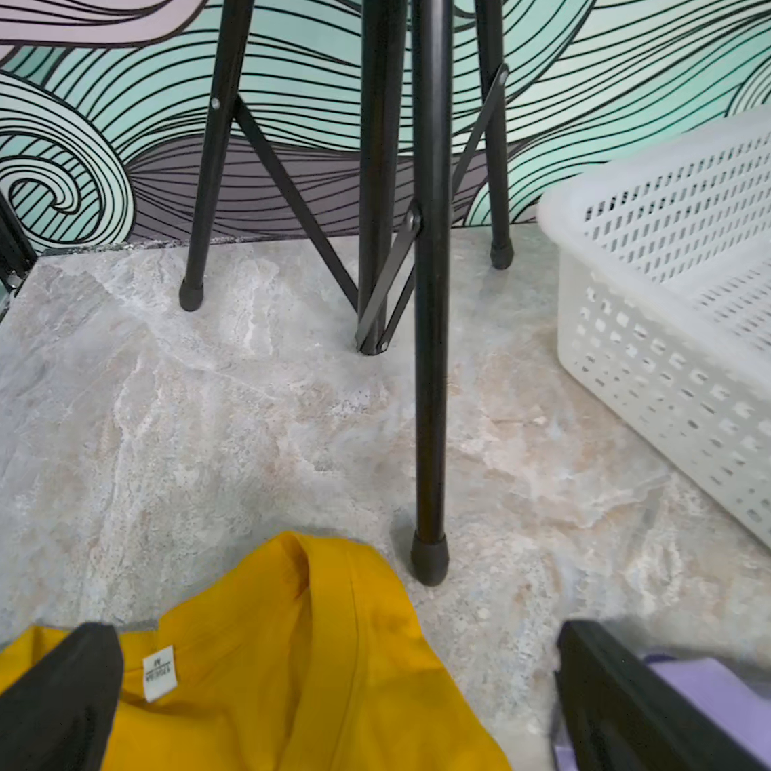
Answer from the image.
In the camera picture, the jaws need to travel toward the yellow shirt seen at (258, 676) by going down.
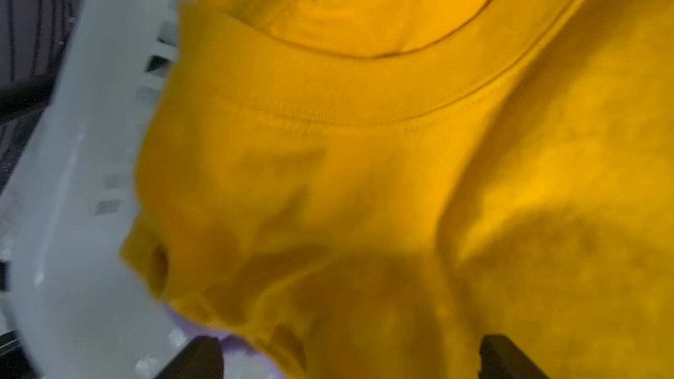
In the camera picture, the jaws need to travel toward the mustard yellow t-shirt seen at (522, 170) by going up.
